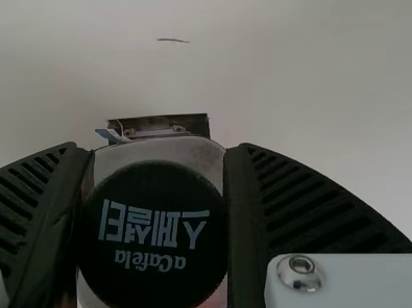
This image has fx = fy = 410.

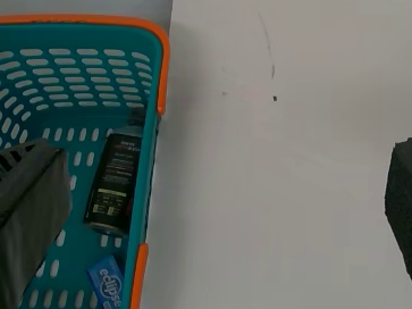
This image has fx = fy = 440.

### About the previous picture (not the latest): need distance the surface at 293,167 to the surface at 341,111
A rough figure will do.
21 cm

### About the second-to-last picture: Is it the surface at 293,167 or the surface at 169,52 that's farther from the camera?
The surface at 169,52

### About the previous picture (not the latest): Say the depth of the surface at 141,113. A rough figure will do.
28 cm

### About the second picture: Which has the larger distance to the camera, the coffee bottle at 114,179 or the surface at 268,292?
The coffee bottle at 114,179

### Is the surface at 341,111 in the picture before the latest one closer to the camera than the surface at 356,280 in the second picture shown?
Yes

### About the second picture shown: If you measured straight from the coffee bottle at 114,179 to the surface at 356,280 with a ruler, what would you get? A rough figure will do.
30 cm

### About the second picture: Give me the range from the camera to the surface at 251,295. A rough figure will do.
42 cm

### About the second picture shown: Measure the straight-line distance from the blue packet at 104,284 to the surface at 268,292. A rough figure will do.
22 cm

